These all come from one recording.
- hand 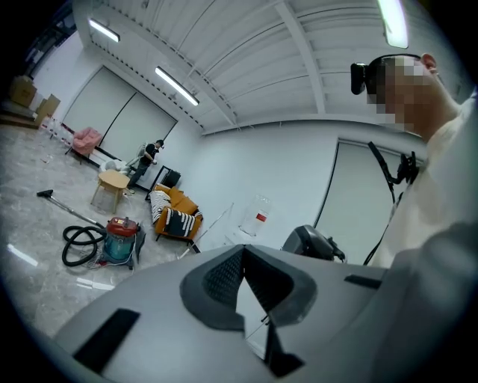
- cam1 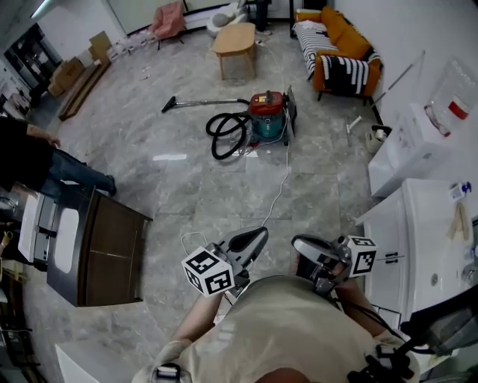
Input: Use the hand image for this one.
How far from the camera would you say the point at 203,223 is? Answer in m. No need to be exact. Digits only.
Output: 1.9
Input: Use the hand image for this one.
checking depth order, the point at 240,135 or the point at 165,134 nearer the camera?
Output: point at 240,135
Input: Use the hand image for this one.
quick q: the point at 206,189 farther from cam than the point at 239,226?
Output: yes
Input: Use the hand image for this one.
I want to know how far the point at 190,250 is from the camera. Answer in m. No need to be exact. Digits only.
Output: 1.7
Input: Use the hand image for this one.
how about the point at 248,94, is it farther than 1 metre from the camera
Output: yes
